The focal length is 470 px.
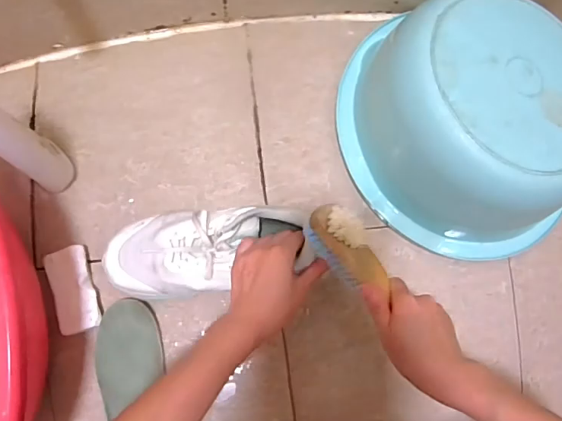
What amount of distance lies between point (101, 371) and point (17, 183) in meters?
0.282

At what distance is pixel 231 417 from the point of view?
0.541 meters

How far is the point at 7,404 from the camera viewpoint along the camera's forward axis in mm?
344

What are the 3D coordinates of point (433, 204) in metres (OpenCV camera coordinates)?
(0.190, -0.010, 0.565)

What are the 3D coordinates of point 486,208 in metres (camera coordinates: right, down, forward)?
(0.242, -0.007, 0.518)

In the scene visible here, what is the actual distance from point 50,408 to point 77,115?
0.403m

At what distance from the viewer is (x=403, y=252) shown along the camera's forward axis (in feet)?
1.927

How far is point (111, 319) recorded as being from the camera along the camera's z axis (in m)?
0.542

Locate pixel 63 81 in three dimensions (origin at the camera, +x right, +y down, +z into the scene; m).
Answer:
(-0.316, -0.195, 0.619)

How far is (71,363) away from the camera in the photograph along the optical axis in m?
0.542

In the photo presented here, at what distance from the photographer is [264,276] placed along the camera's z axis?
0.447m

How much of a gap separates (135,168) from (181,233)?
14.5cm

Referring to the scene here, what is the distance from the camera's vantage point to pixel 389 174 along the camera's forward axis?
57.8cm

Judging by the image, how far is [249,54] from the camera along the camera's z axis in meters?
0.633

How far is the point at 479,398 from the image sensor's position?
34.3cm
